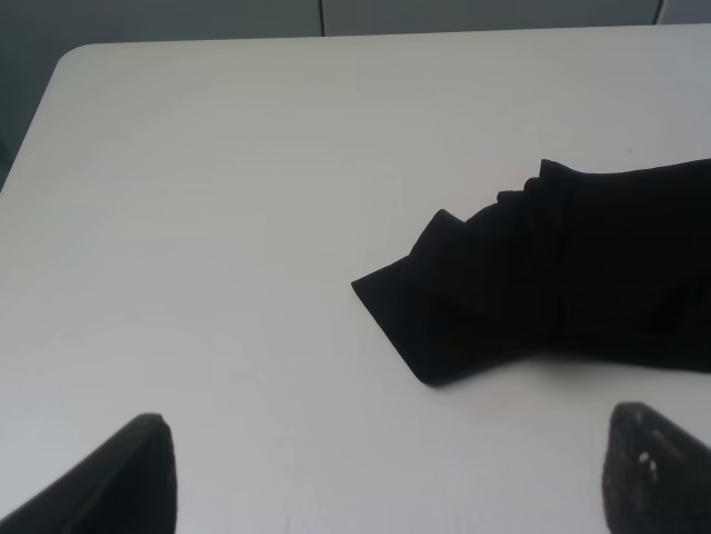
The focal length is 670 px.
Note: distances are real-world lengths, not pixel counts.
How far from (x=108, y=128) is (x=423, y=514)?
423mm

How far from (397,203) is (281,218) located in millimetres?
94

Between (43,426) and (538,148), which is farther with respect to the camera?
(538,148)

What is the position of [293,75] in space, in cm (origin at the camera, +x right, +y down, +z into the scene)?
(-6.5, -18.7, 64.7)

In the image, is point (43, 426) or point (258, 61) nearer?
point (43, 426)

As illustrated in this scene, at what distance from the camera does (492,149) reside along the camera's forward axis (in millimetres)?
583

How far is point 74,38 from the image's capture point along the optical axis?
2.444 ft

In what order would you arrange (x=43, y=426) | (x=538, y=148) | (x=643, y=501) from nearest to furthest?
1. (x=643, y=501)
2. (x=43, y=426)
3. (x=538, y=148)

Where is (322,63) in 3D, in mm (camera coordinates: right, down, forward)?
(-38, -202, 659)

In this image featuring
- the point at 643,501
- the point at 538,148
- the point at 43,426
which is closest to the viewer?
the point at 643,501

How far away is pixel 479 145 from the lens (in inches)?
23.10

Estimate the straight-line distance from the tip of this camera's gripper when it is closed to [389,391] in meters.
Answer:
0.32

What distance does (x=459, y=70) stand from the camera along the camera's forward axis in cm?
65.5

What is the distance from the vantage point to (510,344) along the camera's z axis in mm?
448

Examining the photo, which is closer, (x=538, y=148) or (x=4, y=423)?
(x=4, y=423)

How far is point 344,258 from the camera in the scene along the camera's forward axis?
50.6 cm

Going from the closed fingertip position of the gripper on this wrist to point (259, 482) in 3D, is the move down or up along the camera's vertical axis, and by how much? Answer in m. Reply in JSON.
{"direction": "down", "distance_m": 0.094}

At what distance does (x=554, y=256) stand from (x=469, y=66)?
255mm

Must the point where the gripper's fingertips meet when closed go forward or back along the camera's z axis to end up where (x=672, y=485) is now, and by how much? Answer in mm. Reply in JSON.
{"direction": "back", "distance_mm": 26}

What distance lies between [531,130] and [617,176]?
9.3 centimetres

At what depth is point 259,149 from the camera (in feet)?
1.91

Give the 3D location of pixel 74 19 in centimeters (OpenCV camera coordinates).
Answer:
(-30.7, -27.0, 72.9)

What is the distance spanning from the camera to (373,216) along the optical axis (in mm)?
534

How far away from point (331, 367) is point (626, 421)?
1.124ft

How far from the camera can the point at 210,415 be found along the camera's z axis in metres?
0.42

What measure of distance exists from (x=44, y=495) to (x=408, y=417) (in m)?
0.34

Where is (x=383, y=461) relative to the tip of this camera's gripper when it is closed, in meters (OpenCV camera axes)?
(0.010, 0.084, 0.283)
